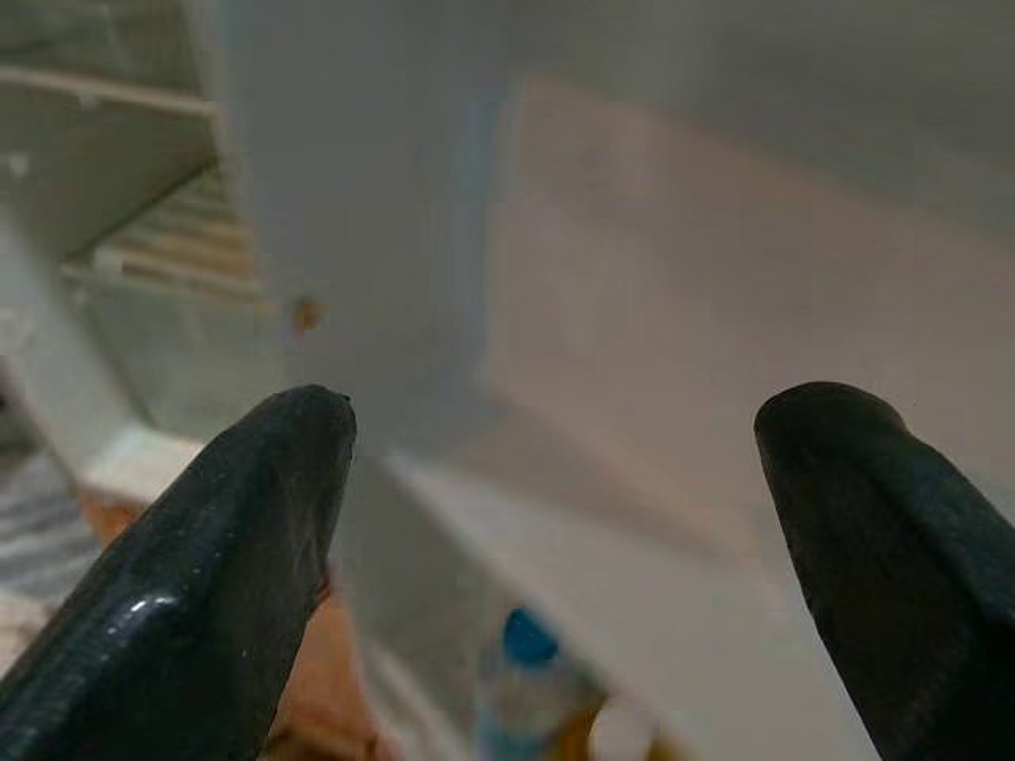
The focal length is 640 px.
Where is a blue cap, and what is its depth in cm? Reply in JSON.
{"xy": [530, 646], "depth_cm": 32.0}
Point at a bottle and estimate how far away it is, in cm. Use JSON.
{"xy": [530, 685], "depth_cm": 33.0}
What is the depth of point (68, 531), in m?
0.93
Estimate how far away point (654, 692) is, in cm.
20.1
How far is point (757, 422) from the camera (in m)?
0.10
